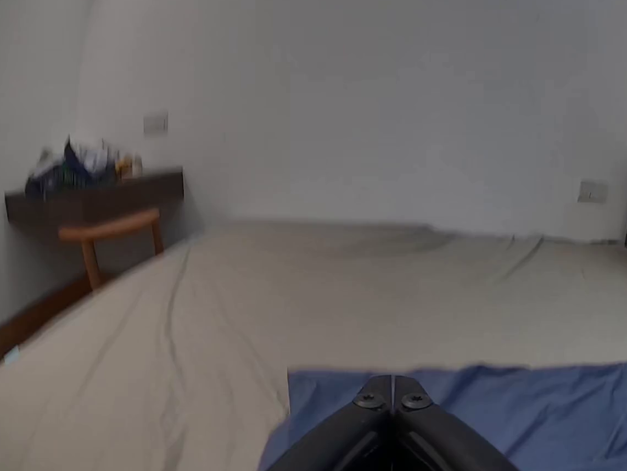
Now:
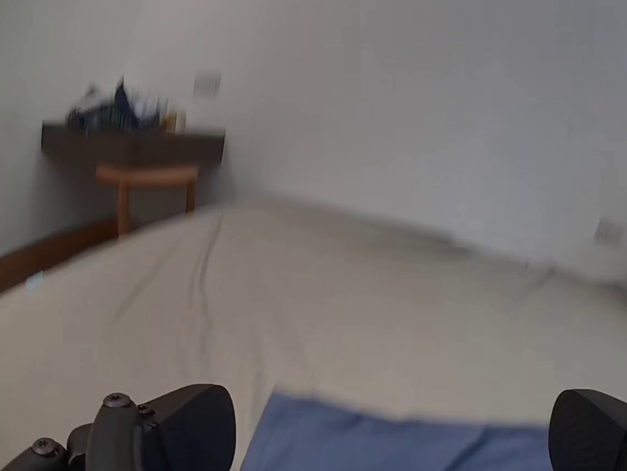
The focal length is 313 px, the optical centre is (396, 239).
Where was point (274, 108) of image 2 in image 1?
[224, 132]
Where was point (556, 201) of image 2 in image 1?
[530, 169]
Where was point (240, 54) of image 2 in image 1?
[181, 84]
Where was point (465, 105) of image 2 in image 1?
[417, 89]
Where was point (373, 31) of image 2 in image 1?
[308, 33]
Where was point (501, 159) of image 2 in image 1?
[465, 137]
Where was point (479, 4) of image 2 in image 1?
out of view
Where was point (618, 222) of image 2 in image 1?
[600, 180]
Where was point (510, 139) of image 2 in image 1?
[471, 115]
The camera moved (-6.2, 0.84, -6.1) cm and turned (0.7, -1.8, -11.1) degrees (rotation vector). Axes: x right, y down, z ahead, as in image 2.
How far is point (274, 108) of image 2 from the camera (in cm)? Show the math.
Same point in image 1: (224, 132)
Lens distortion: too large to triangulate
Estimated depth ≈ 132.9 cm
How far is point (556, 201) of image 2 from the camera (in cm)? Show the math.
Same point in image 1: (530, 169)
Lens distortion: too large to triangulate
Estimated depth ≈ 134.8 cm
